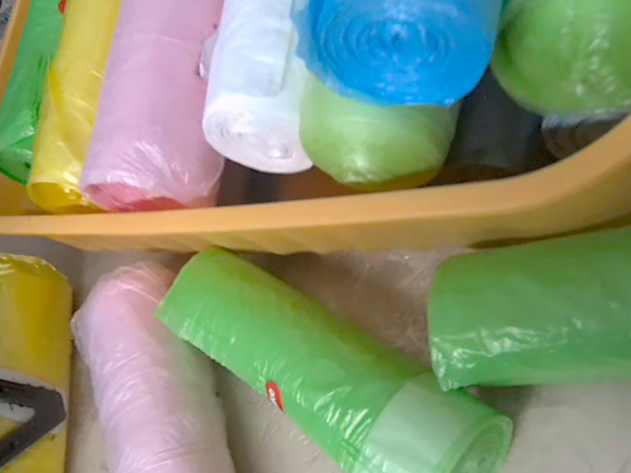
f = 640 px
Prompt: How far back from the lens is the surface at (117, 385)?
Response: Approx. 27.4 cm.

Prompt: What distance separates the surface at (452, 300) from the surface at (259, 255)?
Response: Approx. 12.8 cm.

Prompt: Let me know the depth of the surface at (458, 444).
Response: Approx. 19.0 cm.

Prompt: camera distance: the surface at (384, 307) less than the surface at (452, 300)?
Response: No.

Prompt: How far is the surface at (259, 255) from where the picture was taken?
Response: Approx. 31.2 cm.

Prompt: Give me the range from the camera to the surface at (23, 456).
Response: Approx. 31.5 cm.

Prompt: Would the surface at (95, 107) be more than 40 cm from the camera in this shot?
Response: No.

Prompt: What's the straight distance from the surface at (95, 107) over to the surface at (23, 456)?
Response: Approx. 16.9 cm.

